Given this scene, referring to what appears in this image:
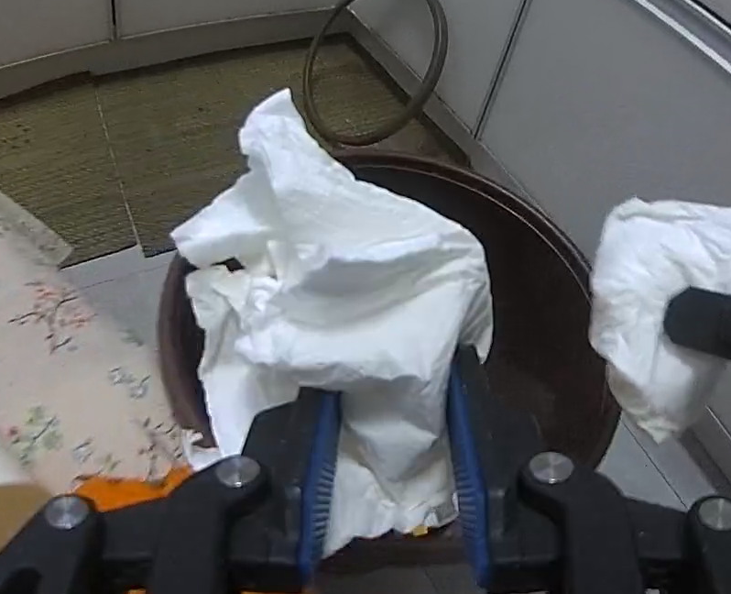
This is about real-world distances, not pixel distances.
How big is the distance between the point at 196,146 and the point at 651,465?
724mm

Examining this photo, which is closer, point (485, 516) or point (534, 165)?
point (485, 516)

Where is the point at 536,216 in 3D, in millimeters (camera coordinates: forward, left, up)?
(357, -113, 52)

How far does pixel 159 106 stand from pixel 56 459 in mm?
674

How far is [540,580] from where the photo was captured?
69 mm

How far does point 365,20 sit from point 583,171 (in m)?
0.49

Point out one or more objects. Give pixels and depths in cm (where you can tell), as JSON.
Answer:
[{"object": "round dark brown trash bin", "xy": [554, 251], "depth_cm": 35.2}, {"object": "metal ring", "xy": [376, 59]}, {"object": "large crumpled white tissue", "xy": [325, 288], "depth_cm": 11.4}]

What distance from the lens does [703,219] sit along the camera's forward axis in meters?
0.16

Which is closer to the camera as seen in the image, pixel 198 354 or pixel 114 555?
pixel 114 555

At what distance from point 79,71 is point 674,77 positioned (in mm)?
819

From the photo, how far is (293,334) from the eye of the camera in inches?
4.35

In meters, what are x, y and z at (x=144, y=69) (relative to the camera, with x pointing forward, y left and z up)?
(0.829, 0.373, 0.366)

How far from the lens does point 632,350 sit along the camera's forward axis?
0.533 ft

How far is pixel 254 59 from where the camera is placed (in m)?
0.90

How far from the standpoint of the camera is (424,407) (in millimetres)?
115

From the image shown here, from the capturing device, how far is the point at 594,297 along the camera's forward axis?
17.5 centimetres

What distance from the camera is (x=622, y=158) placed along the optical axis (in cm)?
53.0

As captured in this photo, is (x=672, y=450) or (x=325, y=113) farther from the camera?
(x=325, y=113)
